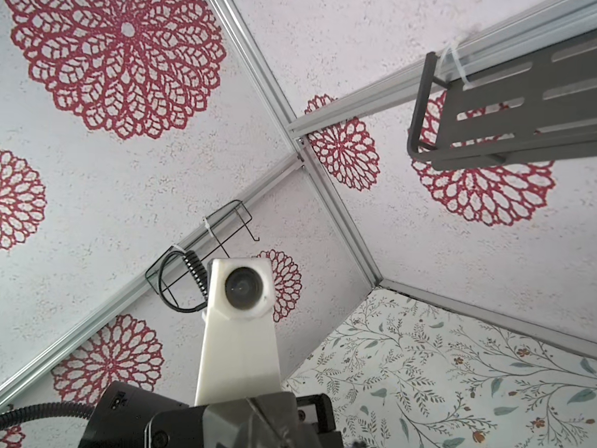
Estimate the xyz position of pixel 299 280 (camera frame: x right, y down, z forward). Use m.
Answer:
(0.000, 0.134, 0.860)

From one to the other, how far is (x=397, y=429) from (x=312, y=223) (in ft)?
1.514

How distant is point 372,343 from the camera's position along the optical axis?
73.0cm

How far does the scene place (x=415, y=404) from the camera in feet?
1.861

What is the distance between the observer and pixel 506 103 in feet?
1.228

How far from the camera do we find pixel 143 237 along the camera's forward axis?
0.692 metres

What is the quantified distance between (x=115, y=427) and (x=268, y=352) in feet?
0.365

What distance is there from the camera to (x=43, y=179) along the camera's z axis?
24.13 inches

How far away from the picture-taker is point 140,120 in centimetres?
68.3

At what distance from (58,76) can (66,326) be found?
437 millimetres

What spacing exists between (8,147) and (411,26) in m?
0.675

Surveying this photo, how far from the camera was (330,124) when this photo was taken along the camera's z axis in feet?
2.166

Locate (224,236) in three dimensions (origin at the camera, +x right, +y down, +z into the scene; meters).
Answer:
(-0.161, 0.028, 0.743)

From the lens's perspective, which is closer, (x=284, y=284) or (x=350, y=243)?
(x=284, y=284)

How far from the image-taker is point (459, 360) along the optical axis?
1.944ft

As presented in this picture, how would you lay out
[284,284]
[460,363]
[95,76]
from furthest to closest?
[284,284]
[95,76]
[460,363]

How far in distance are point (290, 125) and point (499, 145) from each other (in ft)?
1.700

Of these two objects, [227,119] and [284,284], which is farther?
[284,284]

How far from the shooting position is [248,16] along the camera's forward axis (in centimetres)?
71.3

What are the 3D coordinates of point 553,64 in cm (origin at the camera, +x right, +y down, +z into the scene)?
(22.5, -13.1, 33.2)

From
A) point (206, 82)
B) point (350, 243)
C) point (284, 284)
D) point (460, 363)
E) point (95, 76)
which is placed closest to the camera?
point (460, 363)

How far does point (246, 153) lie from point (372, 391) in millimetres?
525

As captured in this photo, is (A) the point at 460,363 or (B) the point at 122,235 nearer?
(A) the point at 460,363
